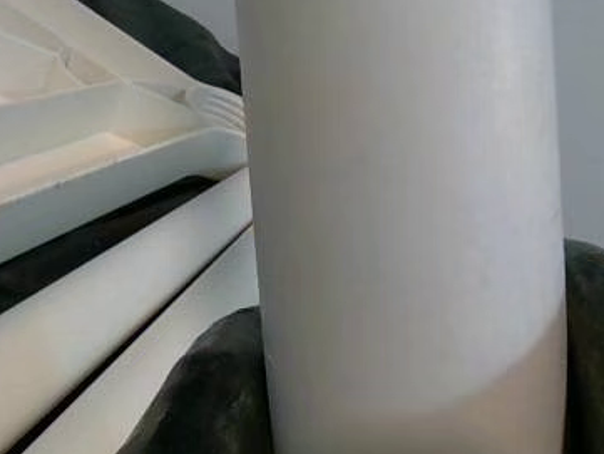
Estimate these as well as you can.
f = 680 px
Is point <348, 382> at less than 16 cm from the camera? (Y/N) Y.
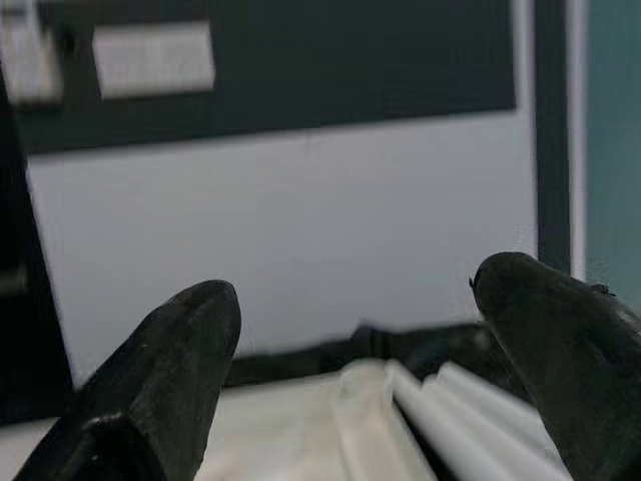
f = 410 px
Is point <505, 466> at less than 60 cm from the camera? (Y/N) Y.
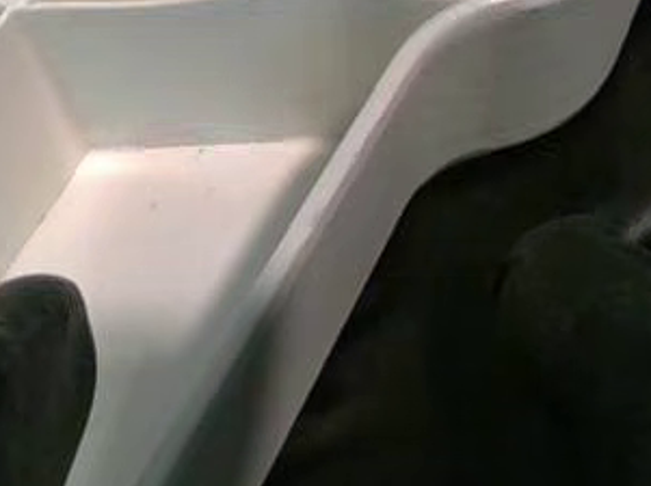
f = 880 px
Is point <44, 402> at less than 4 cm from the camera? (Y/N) N.
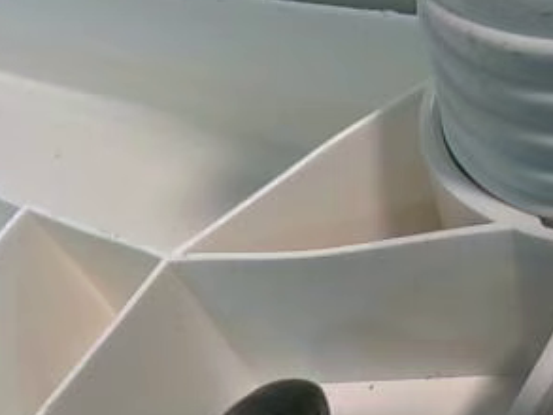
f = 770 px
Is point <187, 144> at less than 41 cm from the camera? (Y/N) Y.
